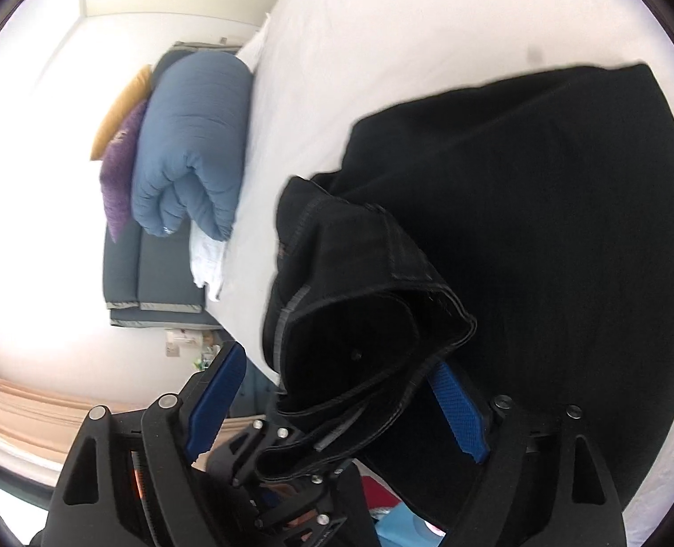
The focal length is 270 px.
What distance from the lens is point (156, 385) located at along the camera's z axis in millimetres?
1641

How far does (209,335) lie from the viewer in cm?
164.6

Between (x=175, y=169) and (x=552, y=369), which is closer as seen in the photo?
(x=552, y=369)

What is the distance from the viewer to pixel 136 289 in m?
1.359

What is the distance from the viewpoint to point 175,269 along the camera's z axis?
1.423 meters

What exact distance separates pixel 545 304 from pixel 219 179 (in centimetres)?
83.2

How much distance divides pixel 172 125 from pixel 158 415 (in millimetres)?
892

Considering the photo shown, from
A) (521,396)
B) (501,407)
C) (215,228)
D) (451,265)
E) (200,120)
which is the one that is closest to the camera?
(501,407)

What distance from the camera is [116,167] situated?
27.49 inches

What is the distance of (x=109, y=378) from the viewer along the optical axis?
58.85 inches

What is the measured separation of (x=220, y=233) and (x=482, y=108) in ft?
3.197

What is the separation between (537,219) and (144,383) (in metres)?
2.330

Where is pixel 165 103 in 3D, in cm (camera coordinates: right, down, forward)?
(-58.6, -58.8, 67.2)

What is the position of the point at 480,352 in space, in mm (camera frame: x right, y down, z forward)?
(72, 39, 120)

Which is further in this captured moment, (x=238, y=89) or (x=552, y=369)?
(x=238, y=89)

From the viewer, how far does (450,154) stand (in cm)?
13.2

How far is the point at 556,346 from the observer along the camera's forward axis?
0.287 ft

